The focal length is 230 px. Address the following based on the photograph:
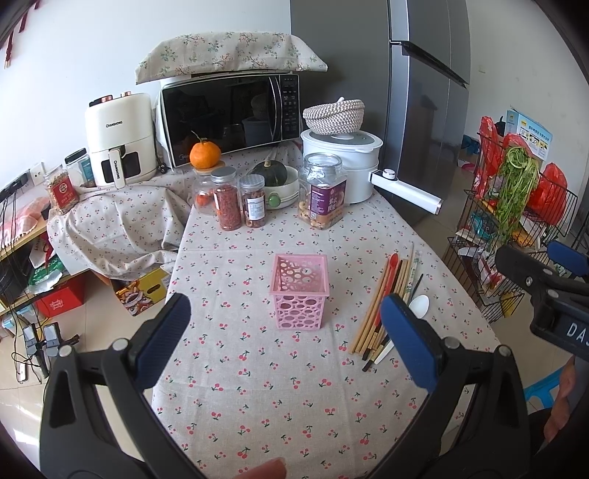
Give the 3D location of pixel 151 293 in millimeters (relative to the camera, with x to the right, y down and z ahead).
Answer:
(-473, 222, 687)

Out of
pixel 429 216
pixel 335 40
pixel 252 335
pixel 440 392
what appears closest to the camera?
pixel 440 392

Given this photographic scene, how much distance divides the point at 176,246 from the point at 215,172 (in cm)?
36.6

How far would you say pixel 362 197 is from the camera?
1.996 feet

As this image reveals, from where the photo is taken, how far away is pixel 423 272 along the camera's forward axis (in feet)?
1.339

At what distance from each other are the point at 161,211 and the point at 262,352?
0.531m

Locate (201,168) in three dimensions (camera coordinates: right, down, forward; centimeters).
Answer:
(-21.3, -16.1, 54.2)

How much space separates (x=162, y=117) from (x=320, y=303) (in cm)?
59.6

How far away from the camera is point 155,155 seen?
631 mm

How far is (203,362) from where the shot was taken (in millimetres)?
284

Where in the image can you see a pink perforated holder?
(299, 290)

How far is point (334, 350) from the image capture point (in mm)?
301

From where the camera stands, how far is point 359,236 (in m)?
0.518

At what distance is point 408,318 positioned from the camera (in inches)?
3.22

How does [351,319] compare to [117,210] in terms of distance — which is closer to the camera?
[351,319]

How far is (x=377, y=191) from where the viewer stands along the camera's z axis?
2.437 feet

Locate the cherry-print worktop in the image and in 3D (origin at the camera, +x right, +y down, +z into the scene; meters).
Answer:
[257, 386], at (-0.037, 0.213, 0.257)

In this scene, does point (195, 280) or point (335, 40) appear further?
point (335, 40)

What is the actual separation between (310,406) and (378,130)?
774 mm
